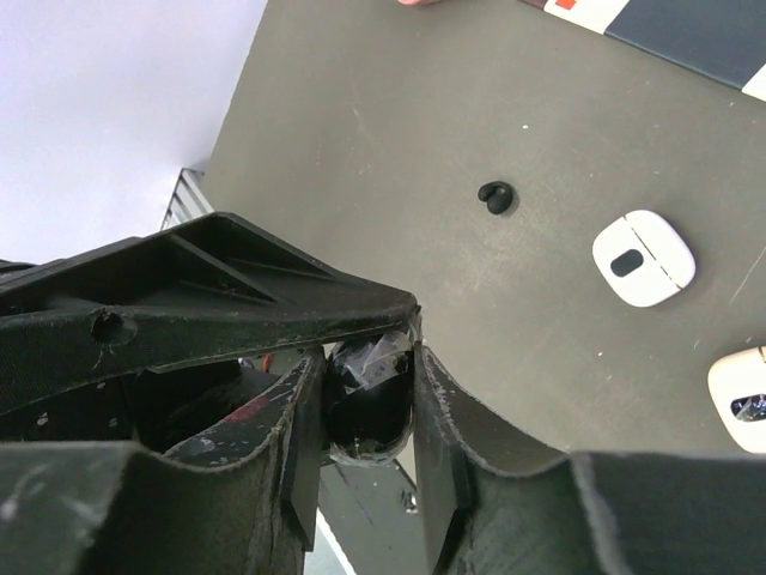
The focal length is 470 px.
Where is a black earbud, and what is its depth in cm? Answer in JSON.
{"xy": [496, 194], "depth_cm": 34.6}
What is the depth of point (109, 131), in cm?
60.3
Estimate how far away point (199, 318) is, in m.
0.12
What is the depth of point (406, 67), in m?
0.42
